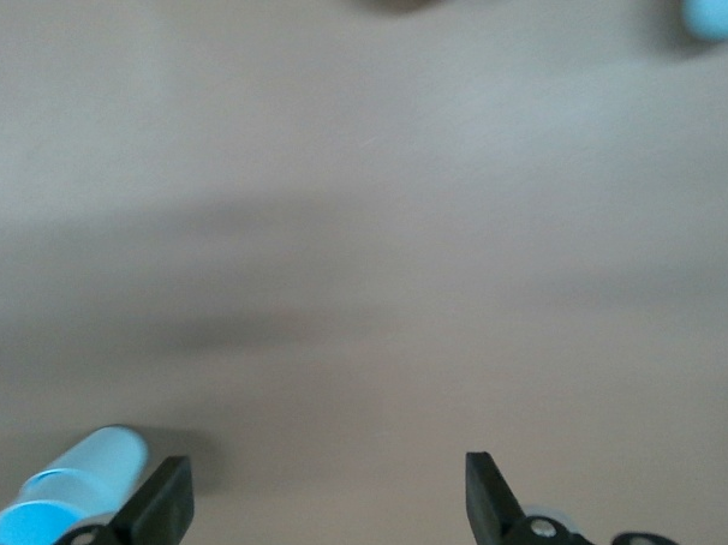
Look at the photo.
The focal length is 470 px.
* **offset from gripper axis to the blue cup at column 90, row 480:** 8.3in to the left; 4.8in down.
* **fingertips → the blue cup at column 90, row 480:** 12.5in.
